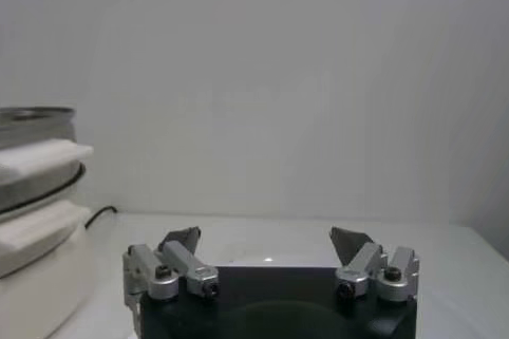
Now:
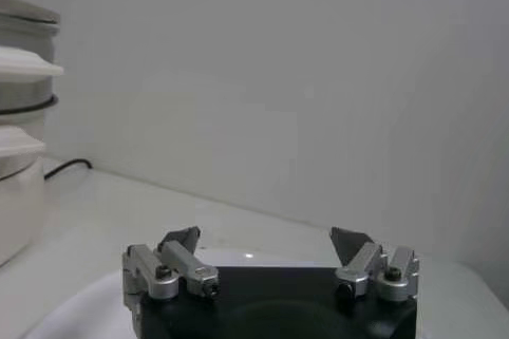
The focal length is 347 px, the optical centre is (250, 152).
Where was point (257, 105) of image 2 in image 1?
[251, 126]
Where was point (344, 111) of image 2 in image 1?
[329, 116]
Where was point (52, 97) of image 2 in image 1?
[80, 165]
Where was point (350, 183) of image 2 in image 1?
[348, 177]
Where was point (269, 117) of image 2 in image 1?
[265, 135]
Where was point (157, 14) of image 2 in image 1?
[147, 66]
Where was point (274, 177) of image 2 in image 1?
[280, 186]
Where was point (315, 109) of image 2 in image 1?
[303, 119]
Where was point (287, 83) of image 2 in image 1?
[274, 103]
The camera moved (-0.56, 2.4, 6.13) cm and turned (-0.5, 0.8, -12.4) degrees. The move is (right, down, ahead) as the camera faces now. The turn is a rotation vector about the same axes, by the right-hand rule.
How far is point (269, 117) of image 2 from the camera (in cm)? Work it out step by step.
In image 1: (265, 135)
Lens distortion: small
Without the rotation = (265, 135) rotated by (0.5, -0.8, 12.4) degrees = (264, 135)
Parallax in y = 135 − 117 = 18 px
Pixels from centre = 135 − 152 = -17 px
Depth = (focal length × move down − pixels from centre × move ahead) / parallax = (347 × 2.4 − (-17) × 6.13) / 18 = (832.8 − (-104.21)) / 18 = 937.01 / 18 = 52.1 cm
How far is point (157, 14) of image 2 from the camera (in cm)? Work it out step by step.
In image 1: (147, 66)
Lens distortion: small
Without the rotation = (147, 66) rotated by (0.5, -0.8, 12.4) degrees = (163, 42)
Parallax in y = 42 − 14 = 28 px
Pixels from centre = 42 − 152 = -110 px
Depth = (focal length × move down − pixels from centre × move ahead) / parallax = (347 × 2.4 − (-110) × 6.13) / 28 = (832.8 − (-674.3)) / 28 = 1507.1 / 28 = 53.8 cm
